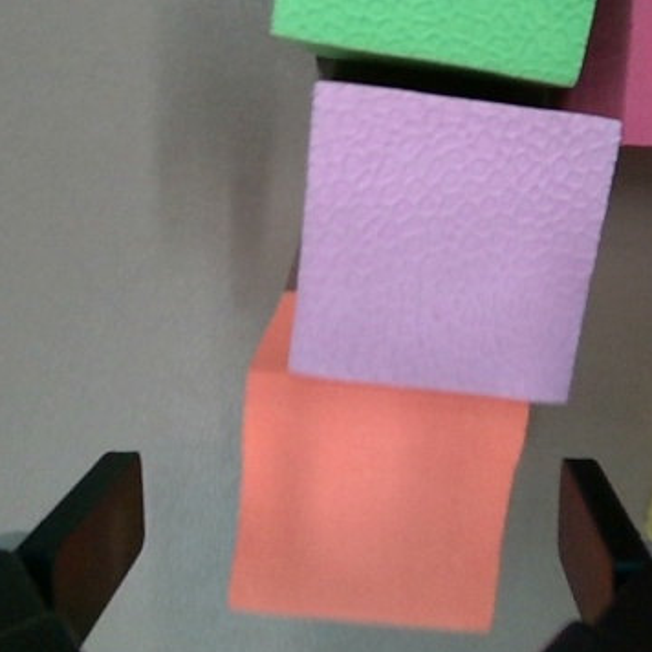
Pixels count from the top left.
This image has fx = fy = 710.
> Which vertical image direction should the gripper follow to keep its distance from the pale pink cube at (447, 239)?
down
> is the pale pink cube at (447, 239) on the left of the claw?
no
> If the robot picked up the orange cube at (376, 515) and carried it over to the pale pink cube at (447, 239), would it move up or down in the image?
up
